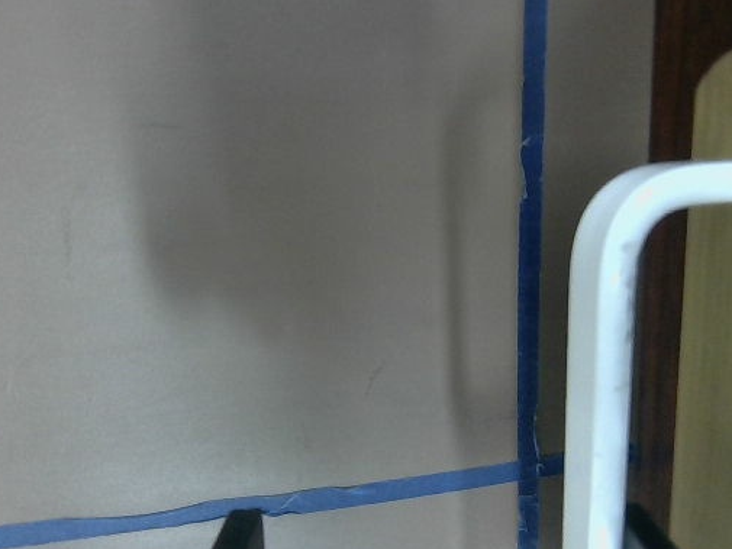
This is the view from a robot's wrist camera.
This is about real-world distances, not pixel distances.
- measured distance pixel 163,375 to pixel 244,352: 3 centimeters
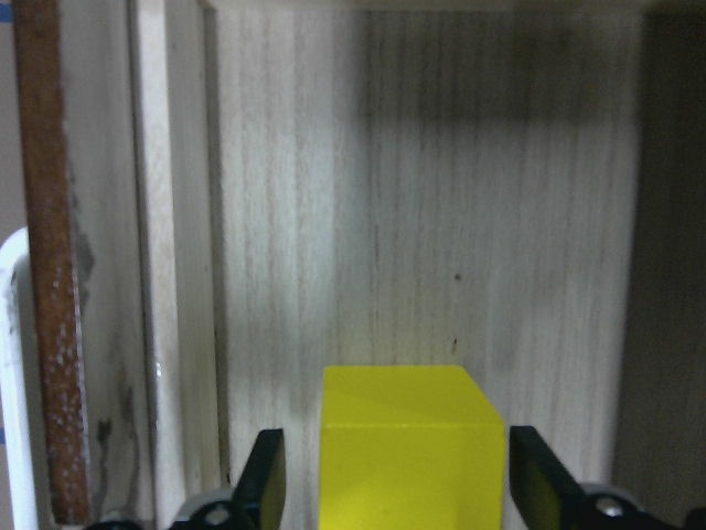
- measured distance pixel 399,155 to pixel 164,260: 8 centimeters
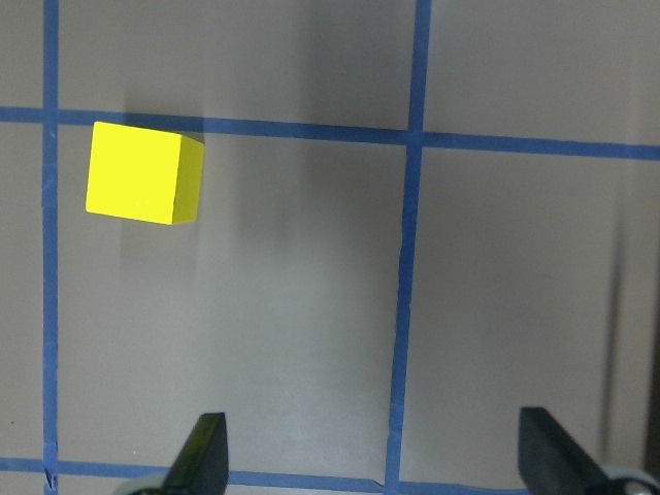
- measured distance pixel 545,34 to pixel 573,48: 2 centimeters
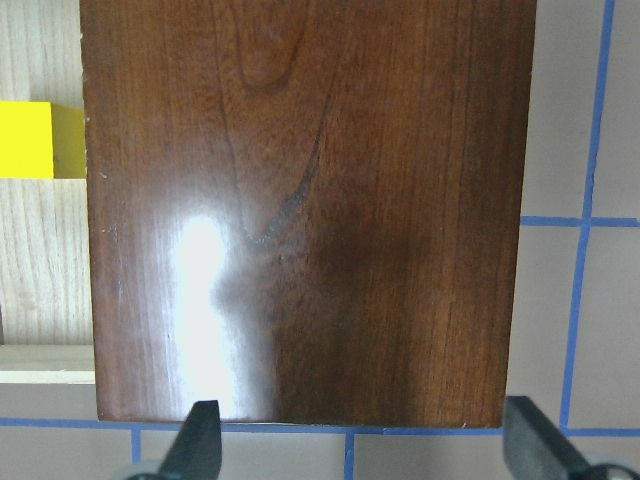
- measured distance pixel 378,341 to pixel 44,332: 27 centimeters
